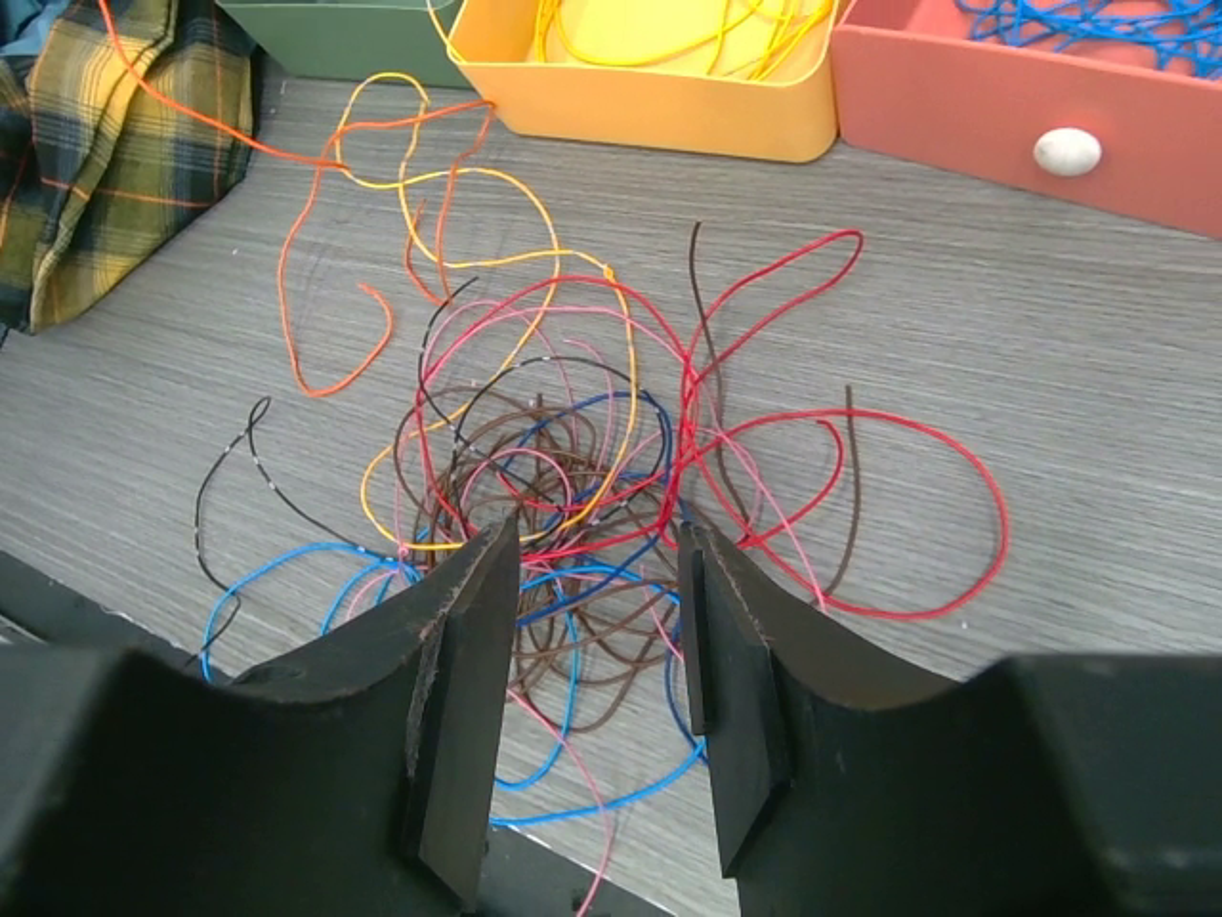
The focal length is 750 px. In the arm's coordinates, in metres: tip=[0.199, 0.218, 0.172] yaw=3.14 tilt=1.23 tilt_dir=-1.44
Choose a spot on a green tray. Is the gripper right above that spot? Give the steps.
Green tray: pixel (329, 39)
Where the gripper would land: (754, 630)
Error right in the picture ≈ -0.212 m
Error up in the picture ≈ 0.329 m
Picture right, in the arm's axes = (cos(yaw), sin(yaw)) = (cos(3.14), sin(3.14)) = (-1.000, 0.002)
Picture up, in the arm's axes = (-sin(yaw), cos(yaw)) = (-0.002, -1.000)
Move = error right * picture right + error up * picture up = -0.212 * (-1.000, 0.002) + 0.329 * (-0.002, -1.000) = (0.211, -0.329) m
Goal = tip + move = (0.199, 0.218) + (0.211, -0.329) = (0.410, -0.111) m
Length of the move = sqrt(0.211^2 + (-0.329)^2) = 0.391 m
Lined up (within 0.02 m)? 0.391 >= 0.02, so no
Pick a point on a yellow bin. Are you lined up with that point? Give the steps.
Yellow bin: pixel (673, 106)
Where the gripper would land: (754, 630)
Error right in the picture ≈ -0.014 m
Error up in the picture ≈ 0.220 m
Picture right, in the arm's axes = (cos(yaw), sin(yaw)) = (cos(3.14), sin(3.14)) = (-1.000, 0.002)
Picture up, in the arm's axes = (-sin(yaw), cos(yaw)) = (-0.002, -1.000)
Move = error right * picture right + error up * picture up = -0.014 * (-1.000, 0.002) + 0.220 * (-0.002, -1.000) = (0.014, -0.220) m
Goal = tip + move = (0.199, 0.218) + (0.014, -0.220) = (0.213, -0.002) m
Length of the move = sqrt(0.014^2 + (-0.220)^2) = 0.220 m
Lined up (within 0.02 m)? 0.220 >= 0.02, so no
